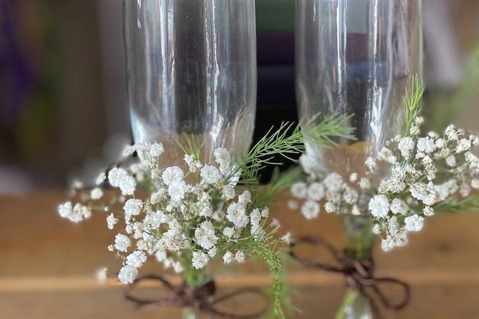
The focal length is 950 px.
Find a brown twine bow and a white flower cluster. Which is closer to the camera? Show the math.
Brown twine bow: pixel (194, 298), depth ≈ 42.4 cm
White flower cluster: pixel (177, 212), depth ≈ 38.3 cm
Comparison: 38.3 < 42.4
Closer: white flower cluster
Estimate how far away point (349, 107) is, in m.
0.393
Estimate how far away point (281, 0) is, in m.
0.420
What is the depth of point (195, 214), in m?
0.378
